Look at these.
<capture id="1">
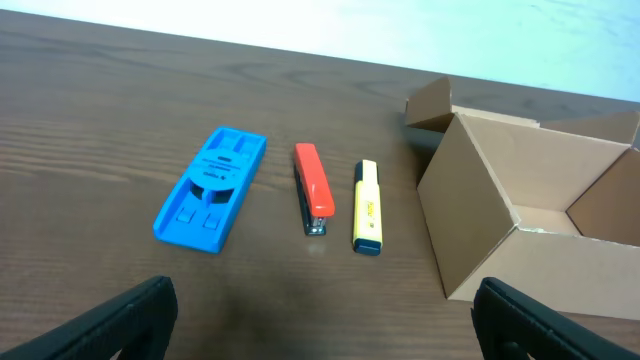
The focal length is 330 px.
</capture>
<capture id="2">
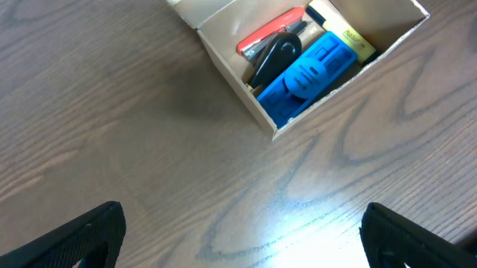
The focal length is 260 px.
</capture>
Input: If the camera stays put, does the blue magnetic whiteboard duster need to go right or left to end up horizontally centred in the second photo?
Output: Left.
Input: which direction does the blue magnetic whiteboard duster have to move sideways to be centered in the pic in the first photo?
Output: Right.
